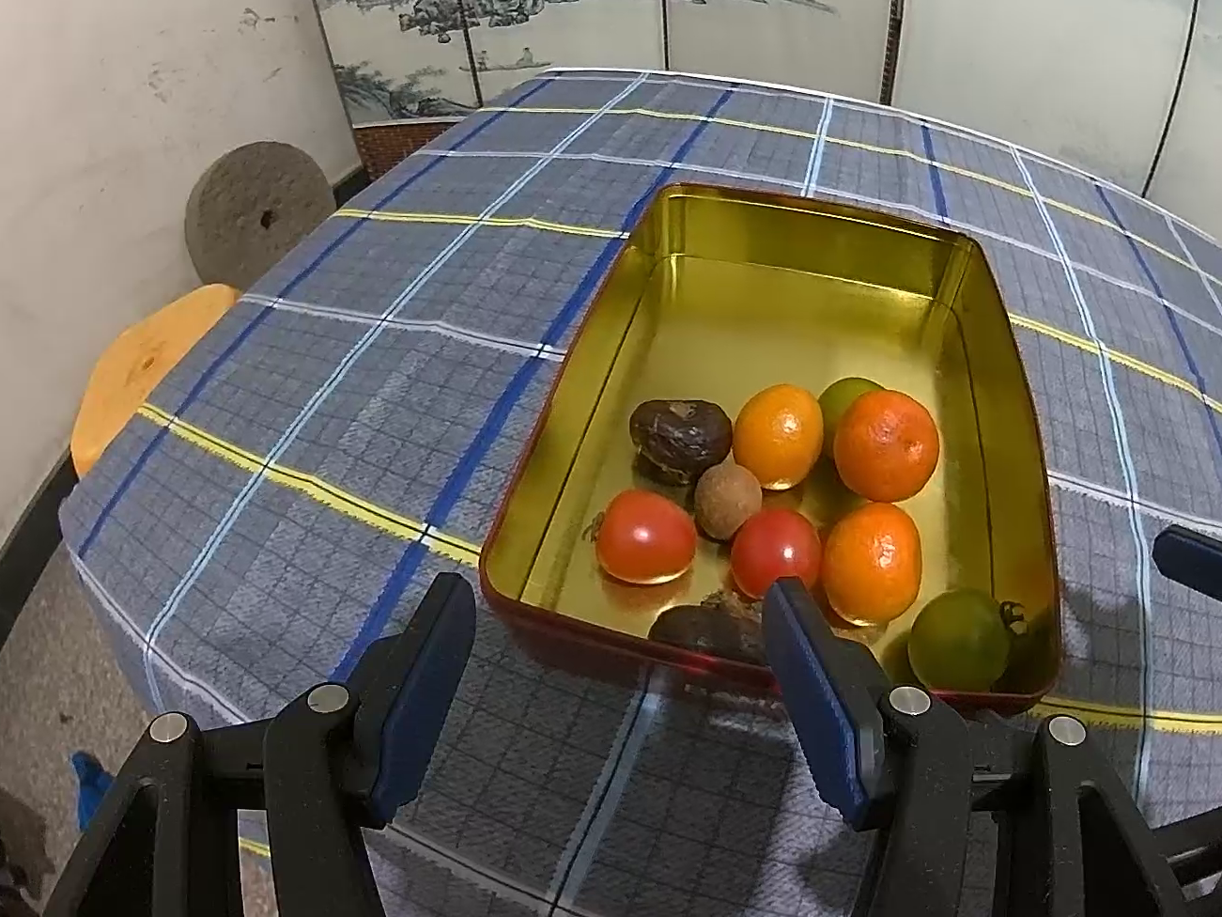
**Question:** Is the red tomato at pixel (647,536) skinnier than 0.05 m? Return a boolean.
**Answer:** True

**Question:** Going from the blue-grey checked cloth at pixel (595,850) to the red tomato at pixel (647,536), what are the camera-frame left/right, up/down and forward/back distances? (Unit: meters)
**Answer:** right 0.02, then up 0.09, then forward 0.04

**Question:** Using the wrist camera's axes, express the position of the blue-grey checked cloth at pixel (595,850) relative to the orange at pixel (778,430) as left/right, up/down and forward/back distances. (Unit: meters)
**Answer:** left 0.06, then down 0.13, then back 0.06

